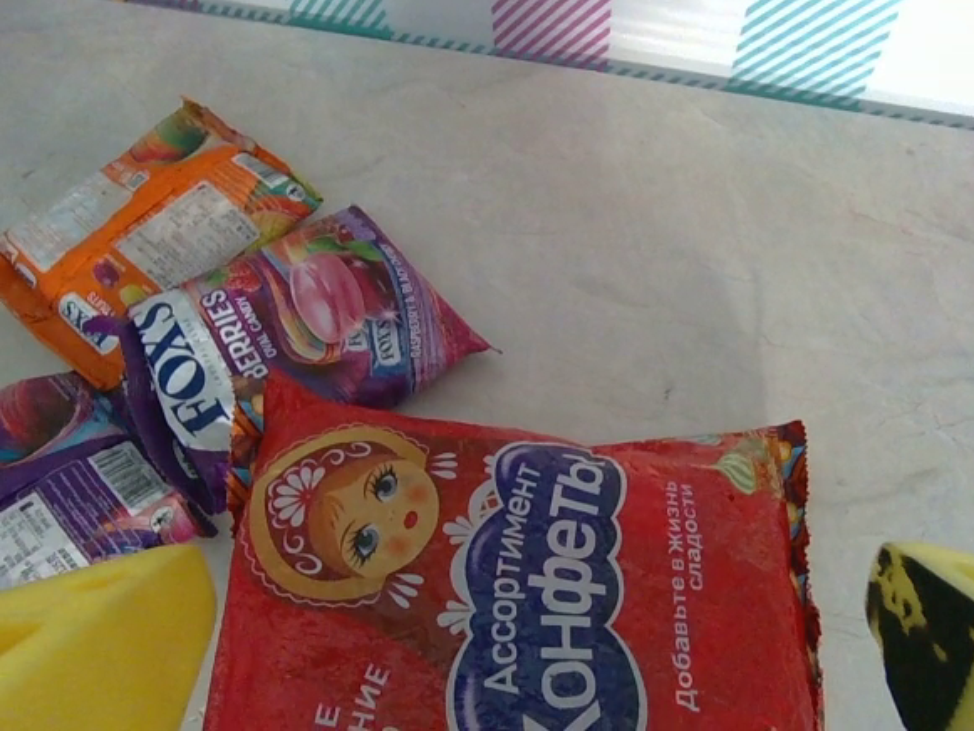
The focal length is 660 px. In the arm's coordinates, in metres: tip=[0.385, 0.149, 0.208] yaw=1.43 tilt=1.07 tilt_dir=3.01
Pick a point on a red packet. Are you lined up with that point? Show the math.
Red packet: pixel (522, 582)
Spot straight below the gripper: (543, 692)
Offset right in the picture ≈ -0.007 m
Offset up in the picture ≈ 0.032 m
Picture right, in the arm's axes = (cos(yaw), sin(yaw)) = (cos(1.43), sin(1.43)) = (0.140, 0.990)
Picture up, in the arm's axes = (-sin(yaw), cos(yaw)) = (-0.990, 0.140)
Move = offset right × picture right + offset up × picture up = -0.007 × (0.140, 0.990) + 0.032 × (-0.990, 0.140) = (-0.033, -0.002) m
Target = tip + move = (0.385, 0.149) + (-0.033, -0.002) = (0.352, 0.147) m
Distance to move = √((-0.033)² + (-0.002)²) = 0.033 m
Lined up (within 0.02 m)? 0.033 ≥ 0.02, so no
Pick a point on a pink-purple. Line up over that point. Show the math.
Pink-purple: pixel (321, 304)
Spot straight below the gripper: (543, 692)
Offset right in the picture ≈ -0.106 m
Offset up in the picture ≈ 0.170 m
Picture right, in the arm's axes = (cos(yaw), sin(yaw)) = (cos(1.43), sin(1.43)) = (0.140, 0.990)
Picture up, in the arm's axes = (-sin(yaw), cos(yaw)) = (-0.990, 0.140)
Move = offset right × picture right + offset up × picture up = -0.106 × (0.140, 0.990) + 0.170 × (-0.990, 0.140) = (-0.183, -0.081) m
Target = tip + move = (0.385, 0.149) + (-0.183, -0.081) = (0.202, 0.068) m
Distance to move = √((-0.183)² + (-0.081)²) = 0.200 m
Lined up before moving (within 0.02 m)? 0.200 ≥ 0.02, so no
